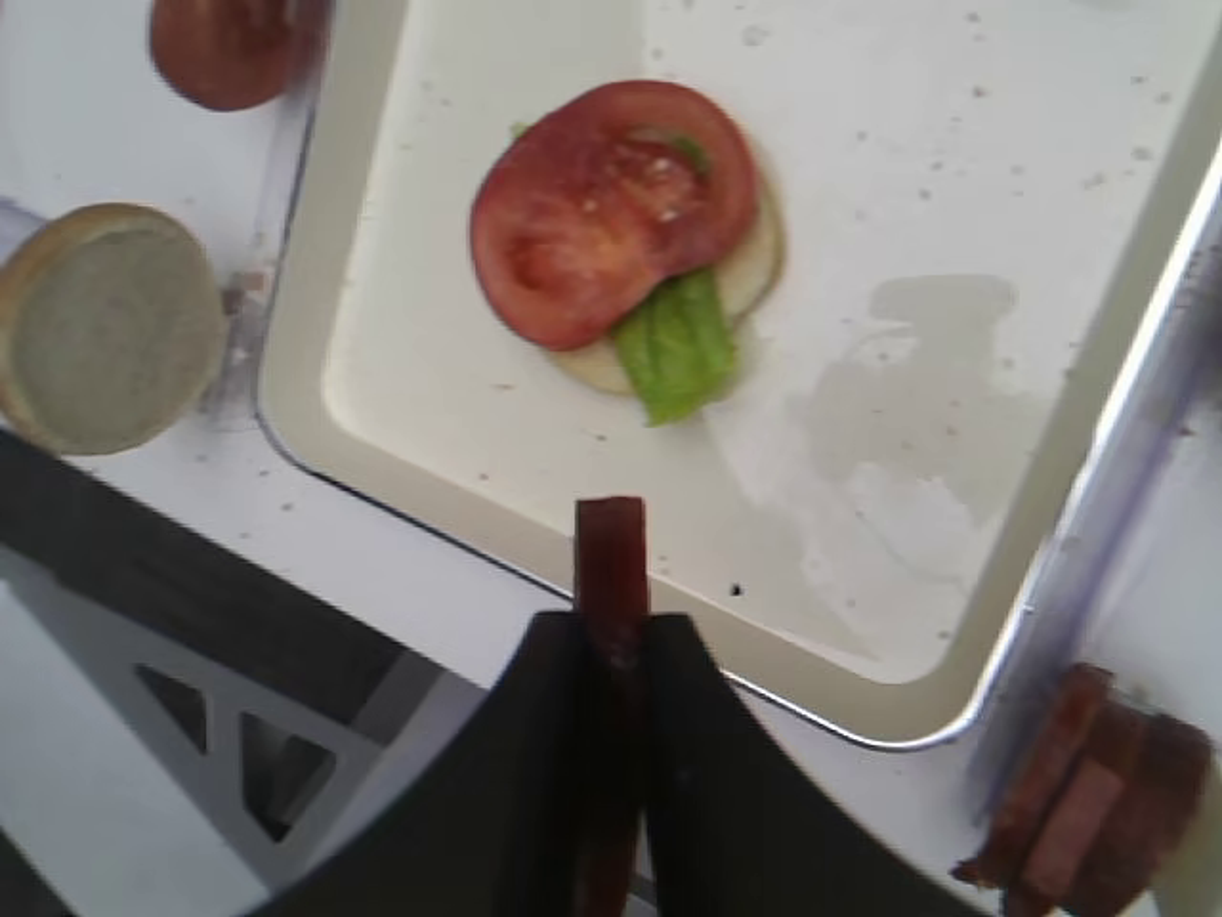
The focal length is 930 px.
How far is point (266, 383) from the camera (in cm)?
32.7
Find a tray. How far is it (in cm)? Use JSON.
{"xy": [854, 514], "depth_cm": 28.8}
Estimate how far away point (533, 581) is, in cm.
30.1
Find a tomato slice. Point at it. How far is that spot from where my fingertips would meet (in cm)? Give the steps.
Where the fingertips would meet: pixel (614, 687), depth ≈ 11.9 cm
Tomato slice: pixel (625, 191), depth ≈ 27.0 cm
Forward = object depth − fingertip depth = 27.0 − 11.9 = 15.1 cm
Right of the fingertips ≈ 0.3 cm
Down from the fingertips ≈ -10.2 cm
Straight-line distance = √(forward² + right² + down²) = √(15.1² + 0.3² + (-10.2)²) = 18.2 cm
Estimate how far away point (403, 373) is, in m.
0.34
